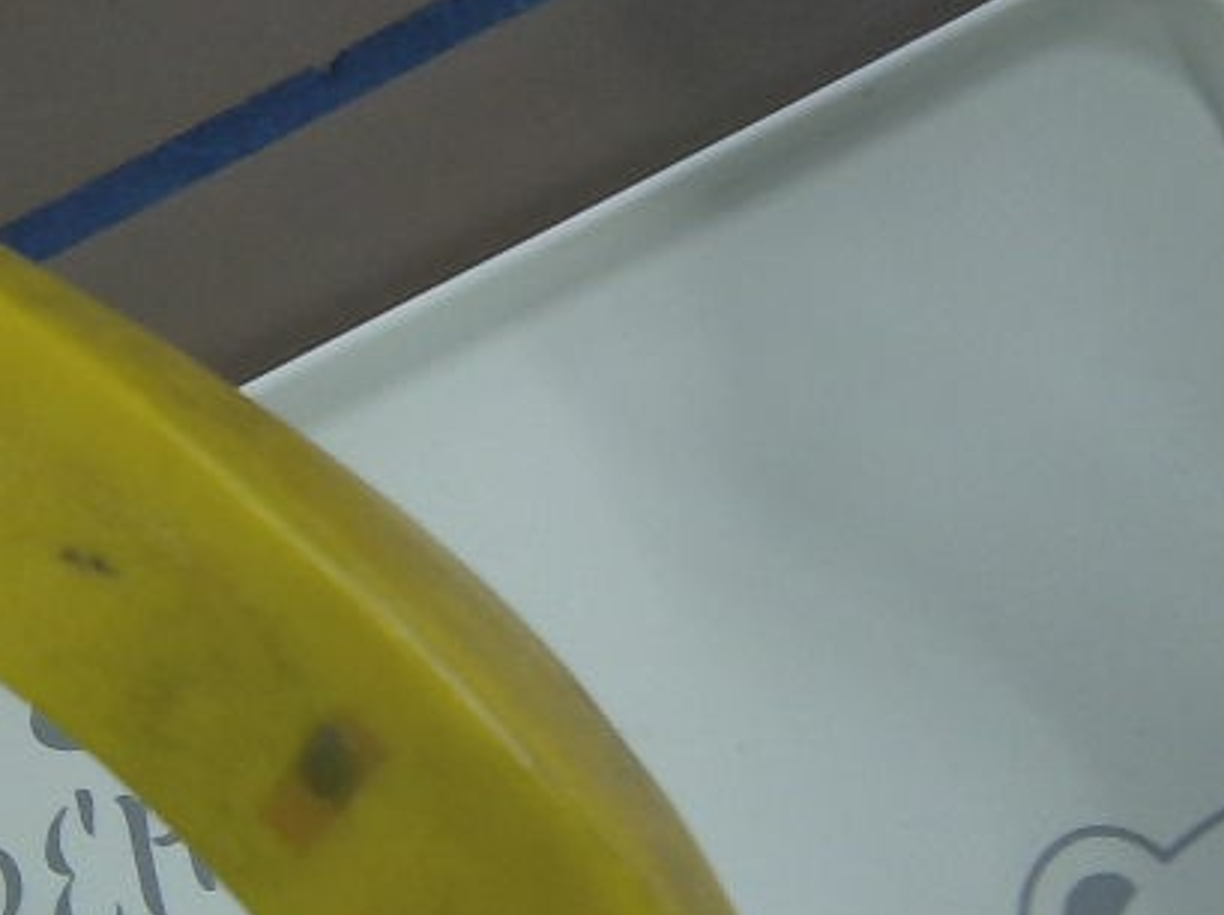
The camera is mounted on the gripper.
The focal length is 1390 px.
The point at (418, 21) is zero centimetres above the tabletop.
